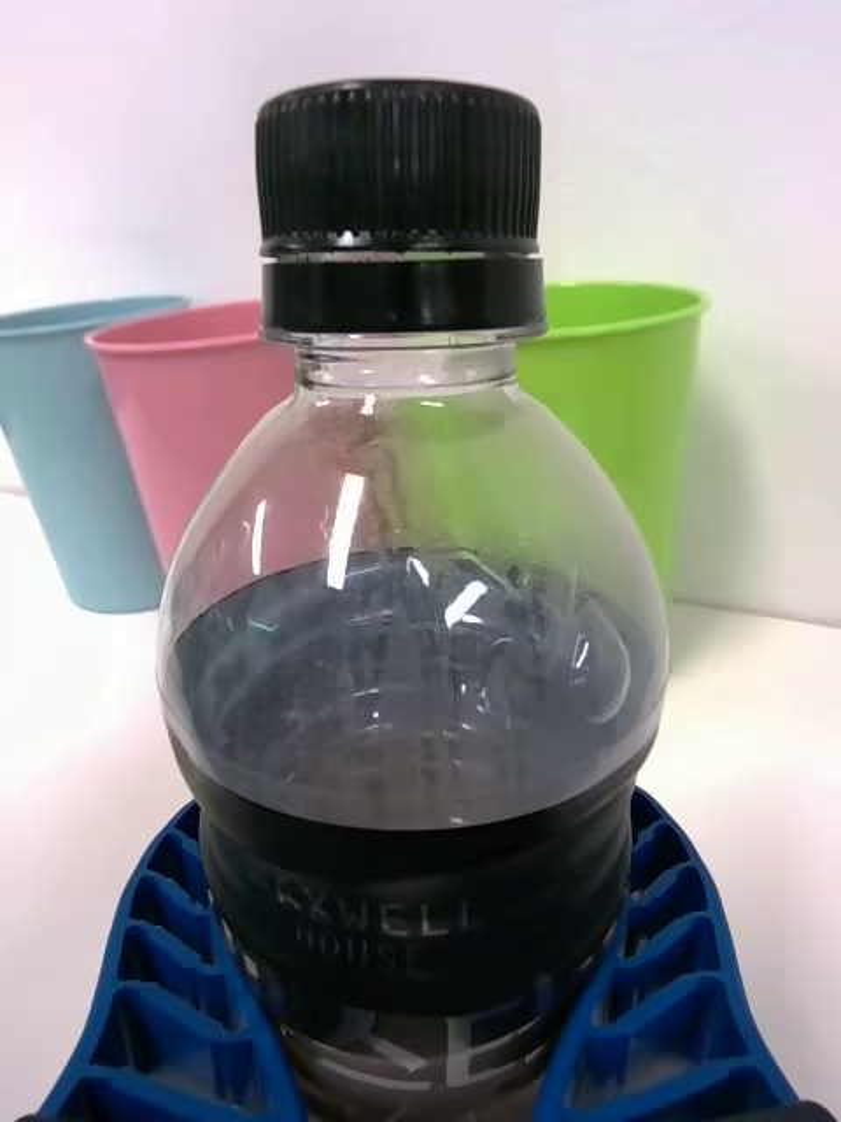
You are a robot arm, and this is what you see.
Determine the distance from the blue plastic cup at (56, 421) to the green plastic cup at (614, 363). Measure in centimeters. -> roughly 37.9 centimeters
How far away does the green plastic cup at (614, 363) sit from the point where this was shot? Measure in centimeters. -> roughly 28.8 centimeters
